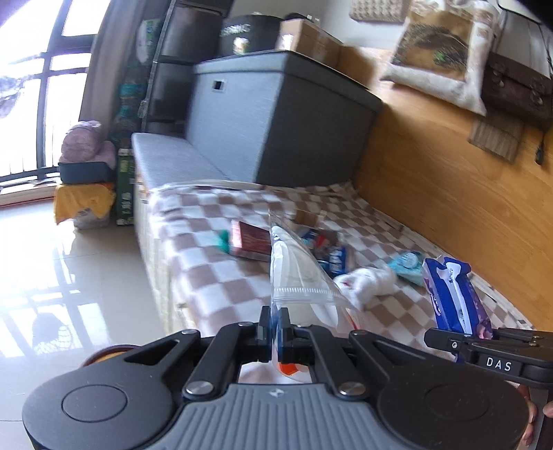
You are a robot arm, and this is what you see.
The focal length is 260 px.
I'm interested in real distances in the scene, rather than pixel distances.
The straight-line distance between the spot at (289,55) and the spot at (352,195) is 46.8 cm.
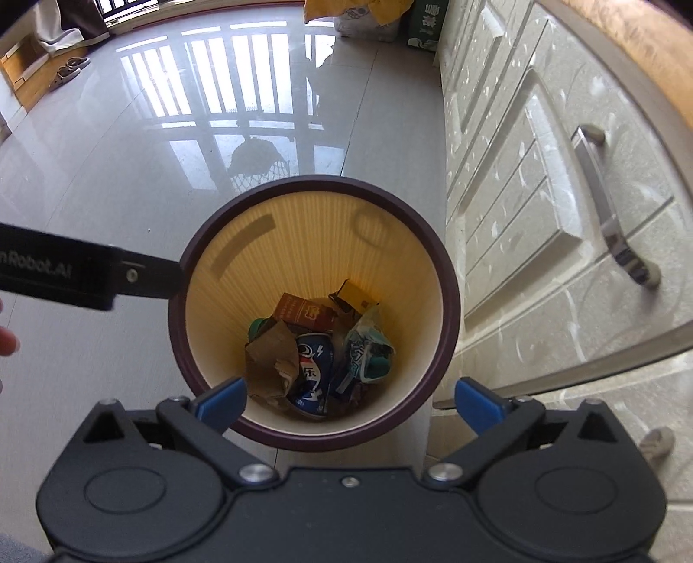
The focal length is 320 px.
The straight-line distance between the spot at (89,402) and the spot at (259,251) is 46.0 cm.
